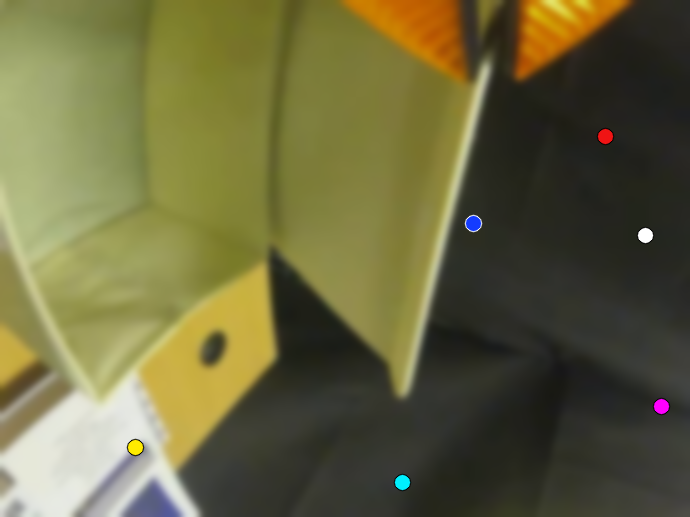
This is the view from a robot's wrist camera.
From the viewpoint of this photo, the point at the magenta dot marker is 34.5 inches away.
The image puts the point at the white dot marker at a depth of 29.2 inches.
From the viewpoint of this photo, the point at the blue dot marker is 34.9 inches away.
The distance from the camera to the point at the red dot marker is 27.6 inches.
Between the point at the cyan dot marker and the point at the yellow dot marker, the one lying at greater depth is the point at the cyan dot marker.
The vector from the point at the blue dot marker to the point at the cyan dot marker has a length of 21.9 inches.
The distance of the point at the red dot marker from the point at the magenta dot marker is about 28.4 inches.
